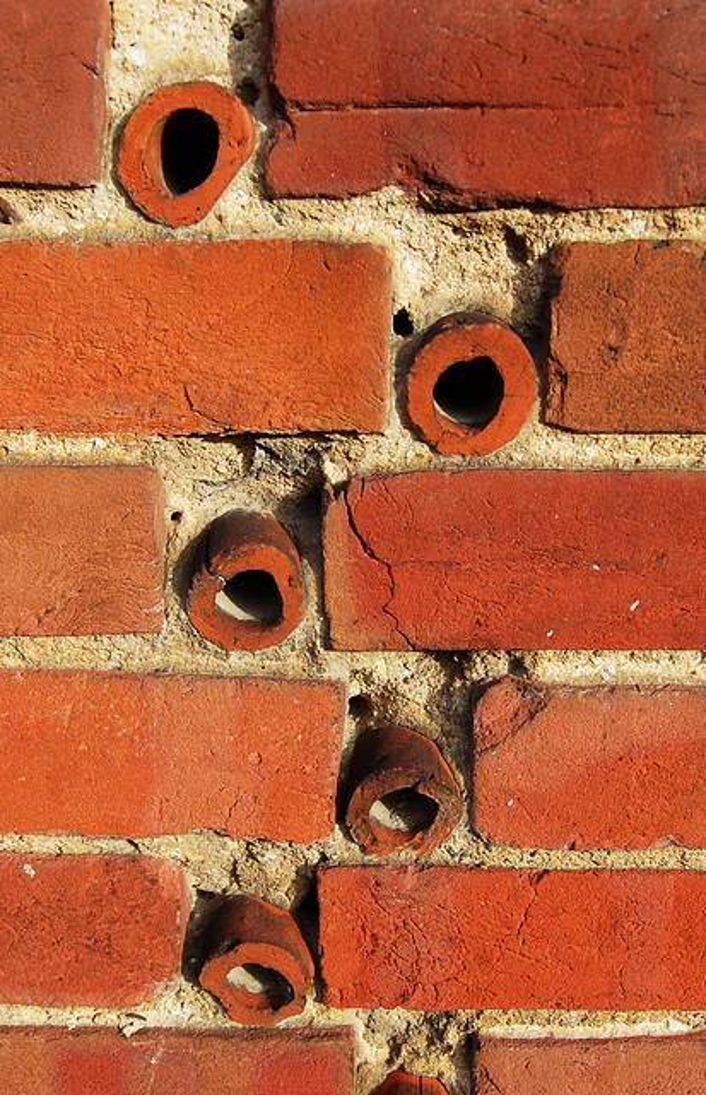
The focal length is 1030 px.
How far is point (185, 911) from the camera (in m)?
0.40
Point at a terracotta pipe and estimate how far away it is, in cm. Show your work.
Position in the image: (183, 151)
Opposite edges: (142, 211), (226, 89)
Size in pixels = √((226 - 142)² + (211 - 89)²) = 148 px
True size ≈ 5.2 cm
Depth = focal length · true size / size in pixels = 1030 · 5.2 / 148 = 36.2 cm
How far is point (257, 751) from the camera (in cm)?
38.3
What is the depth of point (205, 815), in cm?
38.8
